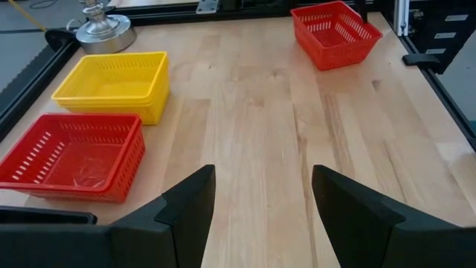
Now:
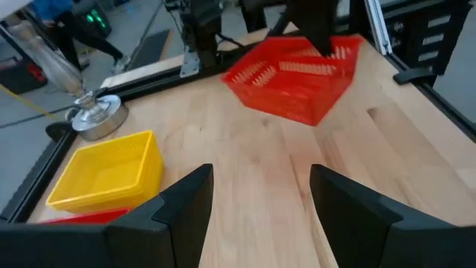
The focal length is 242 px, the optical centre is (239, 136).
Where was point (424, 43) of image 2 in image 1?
[436, 37]
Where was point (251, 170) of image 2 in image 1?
[255, 111]
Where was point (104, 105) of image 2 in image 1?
[113, 22]
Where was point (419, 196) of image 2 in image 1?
[400, 158]
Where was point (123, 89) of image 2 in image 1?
[132, 13]
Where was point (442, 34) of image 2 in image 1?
[454, 33]
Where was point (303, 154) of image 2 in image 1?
[306, 105]
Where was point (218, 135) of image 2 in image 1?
[227, 75]
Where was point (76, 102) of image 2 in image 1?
[84, 11]
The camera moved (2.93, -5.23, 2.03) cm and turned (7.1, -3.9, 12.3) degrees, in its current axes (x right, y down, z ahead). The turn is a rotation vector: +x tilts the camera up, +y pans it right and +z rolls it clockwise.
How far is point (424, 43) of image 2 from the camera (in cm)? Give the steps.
Same point in image 1: (436, 37)
Lens distortion: small
Without the rotation = (436, 37) rotated by (-7.1, 3.9, -12.3) degrees = (430, 25)
Shift in y = 25 - 43 = -18 px
Pixels from centre = 25 - 136 = -111 px
Depth = (focal length · move down - pixels from centre · move ahead) / shift = (242 · (-5.23) - (-111) · 2.03) / (-18) = (-1265.66 - (-225.33)) / (-18) = -1040.33 / (-18) = 57.8 cm
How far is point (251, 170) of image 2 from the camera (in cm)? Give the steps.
Same point in image 1: (255, 111)
Lens distortion: small
Without the rotation = (255, 111) rotated by (-7.1, 3.9, -12.3) degrees = (269, 136)
Shift in y = 136 - 170 = -34 px
Pixels from centre = 136 - 136 = 0 px
Depth = (focal length · move down - pixels from centre · move ahead) / shift = (242 · (-5.23) - 0 · 2.03) / (-34) = (-1265.66 - 0) / (-34) = -1265.66 / (-34) = 37.2 cm
